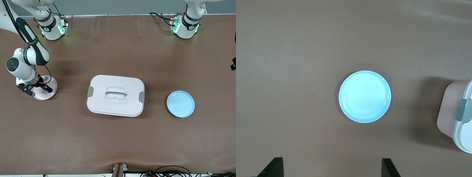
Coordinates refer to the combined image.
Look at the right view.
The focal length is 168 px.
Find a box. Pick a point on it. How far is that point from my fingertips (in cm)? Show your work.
Where the fingertips would meet: pixel (332, 167), depth ~ 16.4 cm
Box: pixel (462, 116), depth ~ 46.6 cm
Forward = object depth - fingertip depth = 46.6 - 16.4 = 30.2 cm
Right of the fingertips ~ 34.7 cm
Down from the fingertips ~ -2.9 cm
Total distance = sqrt(forward**2 + right**2 + down**2) = sqrt(30.2**2 + 34.7**2 + (-2.9)**2) = 46.1 cm
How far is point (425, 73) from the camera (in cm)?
60.3
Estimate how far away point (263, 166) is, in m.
0.62
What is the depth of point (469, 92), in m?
0.47
